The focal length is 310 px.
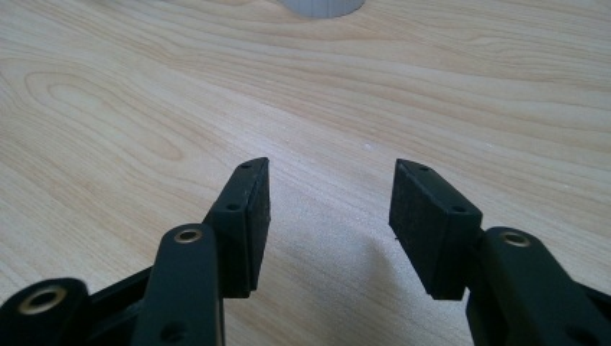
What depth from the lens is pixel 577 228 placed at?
12.0cm

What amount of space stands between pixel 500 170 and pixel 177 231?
0.132 m

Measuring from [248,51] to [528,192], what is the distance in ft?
0.533

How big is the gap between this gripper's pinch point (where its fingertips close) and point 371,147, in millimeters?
43

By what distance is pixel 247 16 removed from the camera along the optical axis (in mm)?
211

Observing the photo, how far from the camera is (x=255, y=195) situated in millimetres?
82

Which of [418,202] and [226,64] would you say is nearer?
[418,202]

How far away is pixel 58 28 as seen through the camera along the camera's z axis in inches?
8.37

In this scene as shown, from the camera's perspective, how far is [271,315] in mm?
107

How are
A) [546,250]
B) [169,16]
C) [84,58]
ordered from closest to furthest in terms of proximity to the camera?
[546,250] → [84,58] → [169,16]

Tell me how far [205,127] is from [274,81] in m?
0.046

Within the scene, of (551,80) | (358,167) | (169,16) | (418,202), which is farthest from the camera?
(169,16)

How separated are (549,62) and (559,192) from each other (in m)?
0.089

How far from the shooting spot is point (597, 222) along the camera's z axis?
121 mm

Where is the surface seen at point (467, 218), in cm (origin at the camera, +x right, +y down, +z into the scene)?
(3.7, 1.0, 7.0)

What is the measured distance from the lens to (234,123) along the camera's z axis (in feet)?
0.515

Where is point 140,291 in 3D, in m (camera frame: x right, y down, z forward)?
(-0.035, 0.025, 0.066)

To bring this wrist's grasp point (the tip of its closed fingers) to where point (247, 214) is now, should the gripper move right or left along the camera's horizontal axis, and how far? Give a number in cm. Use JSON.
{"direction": "left", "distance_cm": 2.3}

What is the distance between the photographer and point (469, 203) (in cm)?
7.5

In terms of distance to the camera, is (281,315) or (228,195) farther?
(281,315)

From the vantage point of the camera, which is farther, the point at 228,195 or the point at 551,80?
the point at 551,80

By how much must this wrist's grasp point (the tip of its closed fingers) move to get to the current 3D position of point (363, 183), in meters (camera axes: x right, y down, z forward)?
(0.016, -0.002, 0.022)

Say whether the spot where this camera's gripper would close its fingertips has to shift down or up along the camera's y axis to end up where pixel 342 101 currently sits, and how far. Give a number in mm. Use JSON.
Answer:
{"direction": "up", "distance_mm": 43}

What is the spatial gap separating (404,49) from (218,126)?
0.117m

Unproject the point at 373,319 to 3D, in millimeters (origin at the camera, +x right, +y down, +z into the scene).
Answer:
(23, 49, 105)

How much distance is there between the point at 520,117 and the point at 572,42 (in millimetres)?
78

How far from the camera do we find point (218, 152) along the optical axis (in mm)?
147
